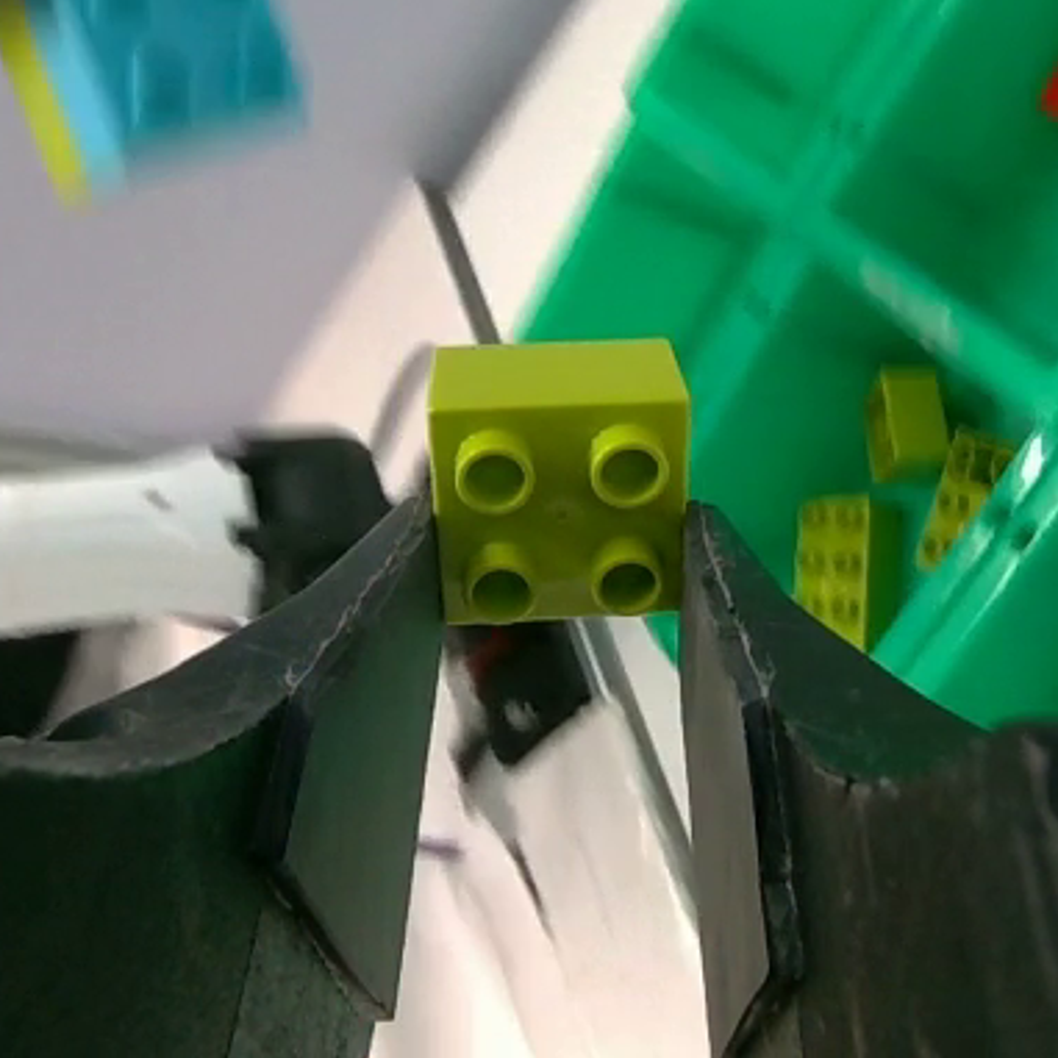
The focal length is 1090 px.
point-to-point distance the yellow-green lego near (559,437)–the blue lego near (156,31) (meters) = 0.088
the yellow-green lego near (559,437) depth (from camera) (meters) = 0.131
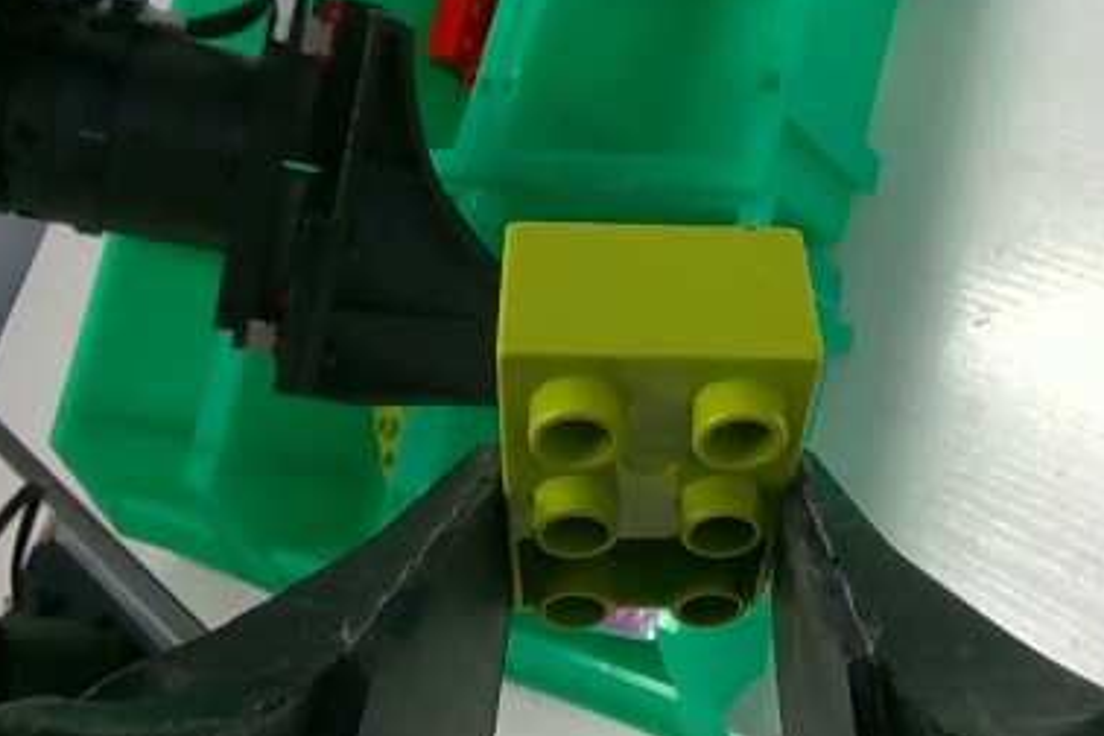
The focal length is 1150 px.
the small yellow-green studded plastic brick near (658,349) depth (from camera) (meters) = 0.117
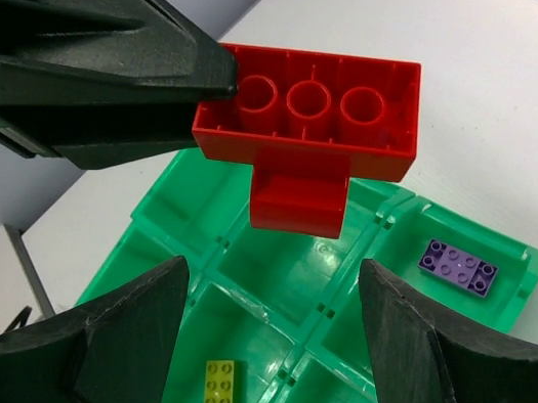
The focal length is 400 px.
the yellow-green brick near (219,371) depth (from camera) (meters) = 0.408
